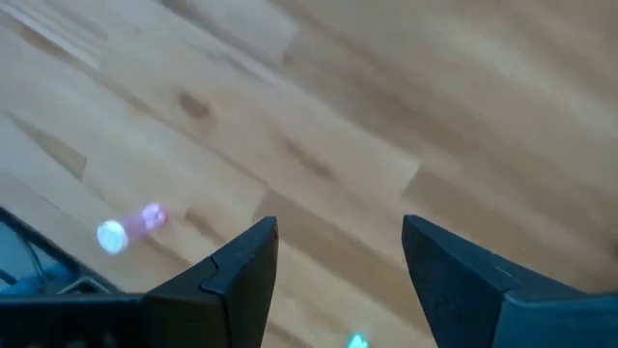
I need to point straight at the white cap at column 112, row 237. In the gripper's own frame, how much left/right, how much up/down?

18.9 cm to the left, then 9.1 cm down.

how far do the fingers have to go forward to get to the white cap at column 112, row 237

13.9 cm.

